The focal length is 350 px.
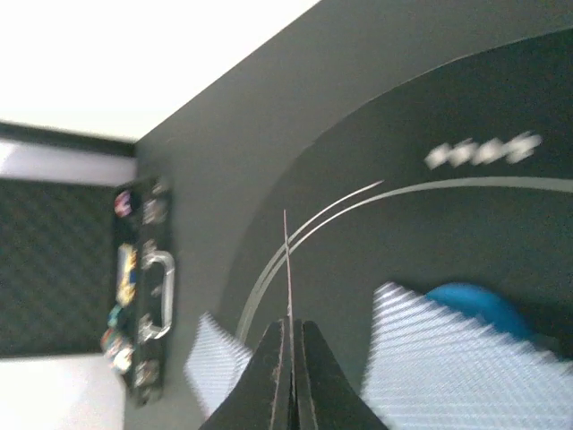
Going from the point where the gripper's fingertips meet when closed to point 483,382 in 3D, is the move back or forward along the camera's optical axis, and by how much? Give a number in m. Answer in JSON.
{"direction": "forward", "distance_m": 0.032}

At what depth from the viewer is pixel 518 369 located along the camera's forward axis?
0.12m

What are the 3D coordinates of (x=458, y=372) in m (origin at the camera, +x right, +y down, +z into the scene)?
(0.069, 0.061, 0.136)

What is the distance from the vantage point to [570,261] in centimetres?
11.3

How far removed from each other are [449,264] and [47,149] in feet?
2.27

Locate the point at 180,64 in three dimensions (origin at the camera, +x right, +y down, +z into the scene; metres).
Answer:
(-0.099, -0.147, 0.336)

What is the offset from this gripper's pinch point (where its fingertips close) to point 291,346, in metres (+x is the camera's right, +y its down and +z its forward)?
(-0.001, -0.005, -0.020)

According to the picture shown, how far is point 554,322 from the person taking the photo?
115 mm

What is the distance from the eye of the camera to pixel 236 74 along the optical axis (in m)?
0.32

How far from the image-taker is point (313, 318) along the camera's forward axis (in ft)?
0.70

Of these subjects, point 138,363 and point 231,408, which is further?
point 138,363

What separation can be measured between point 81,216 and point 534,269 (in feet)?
2.18

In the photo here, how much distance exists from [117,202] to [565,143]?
23.14 inches

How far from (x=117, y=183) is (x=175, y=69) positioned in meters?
0.38

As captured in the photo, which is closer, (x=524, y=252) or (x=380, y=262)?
(x=524, y=252)

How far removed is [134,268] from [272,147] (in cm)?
29.4

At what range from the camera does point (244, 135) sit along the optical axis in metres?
0.30

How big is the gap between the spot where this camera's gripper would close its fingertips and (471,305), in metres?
0.08

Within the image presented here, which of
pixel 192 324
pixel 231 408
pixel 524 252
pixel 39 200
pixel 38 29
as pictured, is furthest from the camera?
pixel 39 200

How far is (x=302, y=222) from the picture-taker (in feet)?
0.75

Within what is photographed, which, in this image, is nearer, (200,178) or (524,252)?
(524,252)

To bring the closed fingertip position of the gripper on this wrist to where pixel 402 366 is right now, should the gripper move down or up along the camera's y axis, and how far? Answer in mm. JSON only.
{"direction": "down", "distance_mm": 35}

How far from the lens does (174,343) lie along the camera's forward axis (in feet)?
1.40

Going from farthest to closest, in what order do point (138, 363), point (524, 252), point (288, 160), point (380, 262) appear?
point (138, 363)
point (288, 160)
point (380, 262)
point (524, 252)

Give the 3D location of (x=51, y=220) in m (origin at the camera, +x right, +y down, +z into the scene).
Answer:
(-0.396, 0.008, 0.594)

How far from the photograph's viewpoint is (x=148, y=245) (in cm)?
44.5
